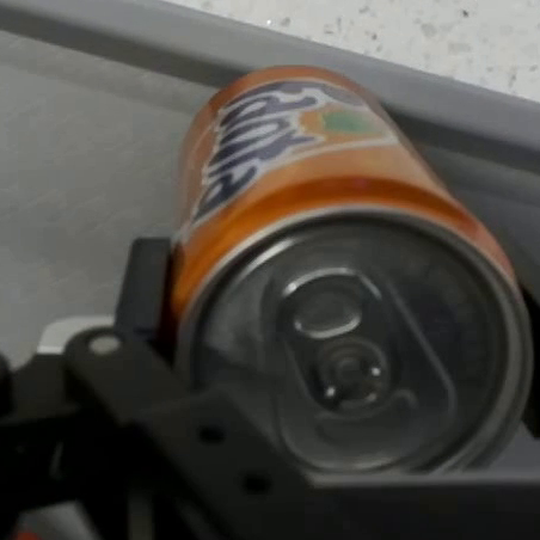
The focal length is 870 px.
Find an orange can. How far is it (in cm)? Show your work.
Pixel: (345, 301)
Opposite edges: (173, 270), (511, 270)
Apparent size = 511 - 173 = 338 px
True size ≈ 5.3 cm
Depth = focal length × true size / apparent size = 870 × 5.3 / 338 = 13.6 cm
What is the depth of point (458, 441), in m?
0.143
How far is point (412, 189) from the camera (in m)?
0.138
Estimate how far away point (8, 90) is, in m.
0.243
